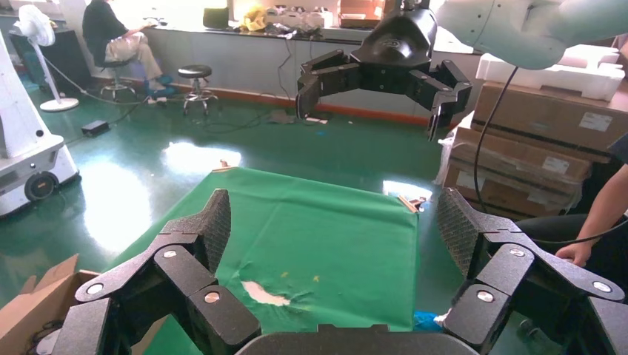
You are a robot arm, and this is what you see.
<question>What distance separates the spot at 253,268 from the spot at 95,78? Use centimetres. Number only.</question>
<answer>363.2</answer>
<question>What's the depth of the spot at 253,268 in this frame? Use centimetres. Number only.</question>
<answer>65.9</answer>
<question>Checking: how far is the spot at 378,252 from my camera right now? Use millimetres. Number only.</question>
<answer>714</answer>
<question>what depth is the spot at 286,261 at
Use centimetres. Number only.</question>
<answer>68.0</answer>
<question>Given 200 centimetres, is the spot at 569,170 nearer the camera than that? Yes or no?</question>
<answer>yes</answer>
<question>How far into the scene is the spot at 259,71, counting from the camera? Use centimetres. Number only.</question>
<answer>282.3</answer>
